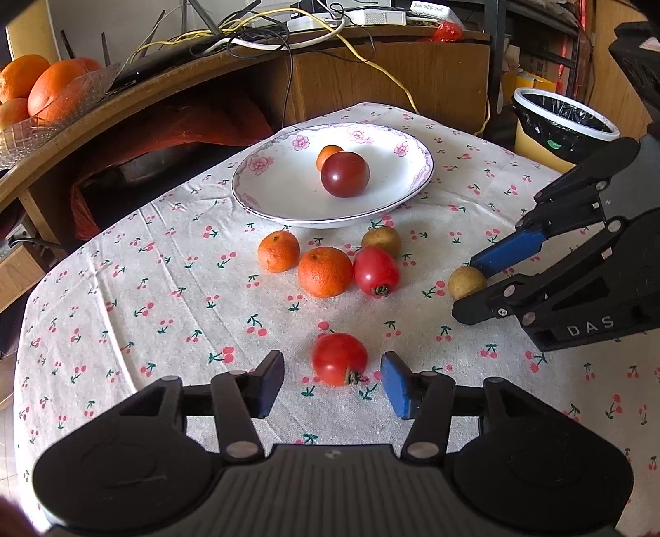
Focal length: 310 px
Prompt: Is the surface at x=290, y=270 further away from the camera than the surface at x=233, y=113? True or false?
Response: False

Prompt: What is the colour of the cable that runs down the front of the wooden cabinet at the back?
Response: Yellow

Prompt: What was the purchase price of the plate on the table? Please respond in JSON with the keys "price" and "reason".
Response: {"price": null, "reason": "The purchase price of the plate cannot be determined from the photo."}

Prompt: How much farther than the surface at x=239, y=230 is the surface at x=159, y=172 from the camera?
Response: Roughly 13.3 centimetres

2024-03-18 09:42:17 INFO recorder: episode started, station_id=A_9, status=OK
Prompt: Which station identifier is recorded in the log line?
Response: A_9

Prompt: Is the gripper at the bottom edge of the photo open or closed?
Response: Open

Prompt: Which object has the greater depth, the surface at x=472, y=202 or the surface at x=518, y=114?
Response: The surface at x=518, y=114

Prompt: Tell me which of the small red tomato seen at x=339, y=358 and the counter seen at x=124, y=289 is more distant from the lens.
Response: The counter

